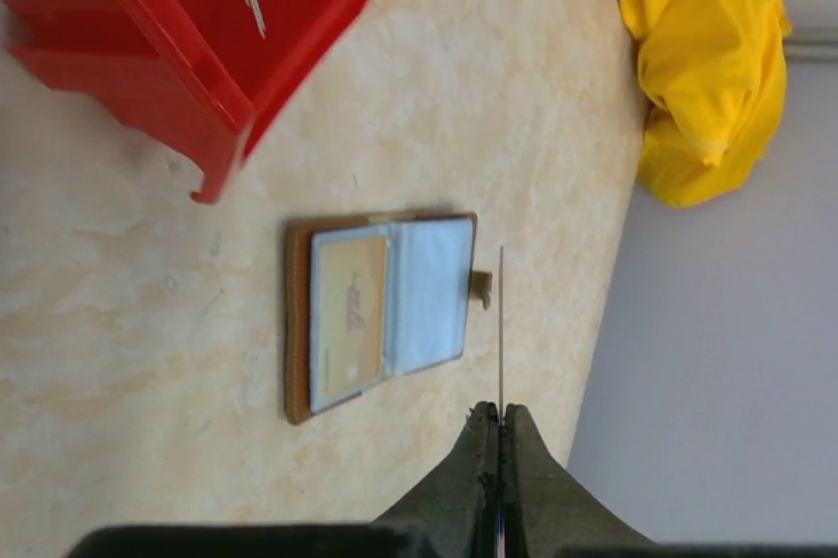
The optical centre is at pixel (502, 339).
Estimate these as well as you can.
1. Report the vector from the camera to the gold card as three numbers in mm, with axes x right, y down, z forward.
(-78, -41, 320)
